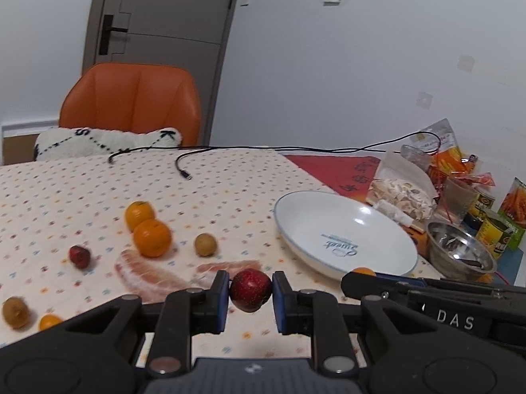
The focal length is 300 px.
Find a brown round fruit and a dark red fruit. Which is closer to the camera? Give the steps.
Brown round fruit: pixel (205, 244), depth ≈ 32.8 cm
Dark red fruit: pixel (251, 289), depth ≈ 14.1 cm
Depths: 14.1 < 32.8
Closer: dark red fruit
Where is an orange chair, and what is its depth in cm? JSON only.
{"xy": [132, 100], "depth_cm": 90.5}
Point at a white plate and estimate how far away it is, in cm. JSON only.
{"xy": [342, 239], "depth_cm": 42.2}
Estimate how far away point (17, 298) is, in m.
0.186
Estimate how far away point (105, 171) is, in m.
0.471
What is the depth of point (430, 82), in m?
0.792
